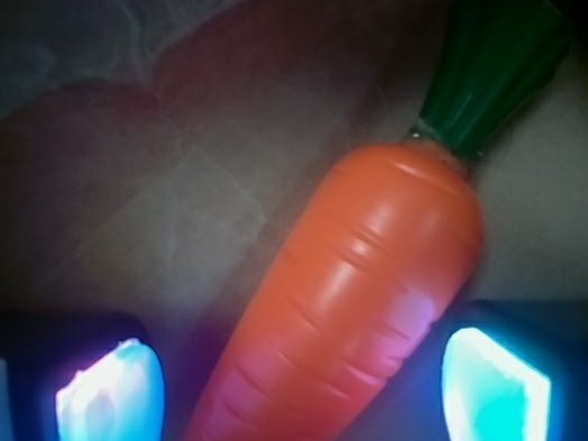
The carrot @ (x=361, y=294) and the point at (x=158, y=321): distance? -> Around 1.7 in.
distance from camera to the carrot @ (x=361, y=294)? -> Around 2.3 in.
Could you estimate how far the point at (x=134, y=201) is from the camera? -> Around 2.7 in.
